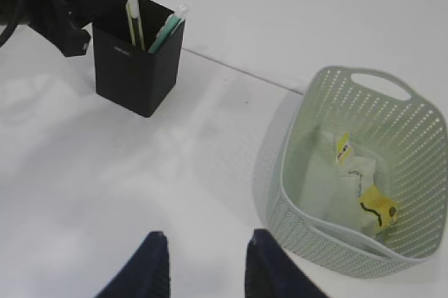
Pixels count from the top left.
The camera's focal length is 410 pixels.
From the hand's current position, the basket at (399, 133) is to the right.
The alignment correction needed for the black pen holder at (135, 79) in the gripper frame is 2.7 in left and 1.5 in down.
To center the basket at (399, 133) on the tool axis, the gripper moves 9.1 in right and 4.1 in down.
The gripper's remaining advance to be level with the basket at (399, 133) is 13.7 in.
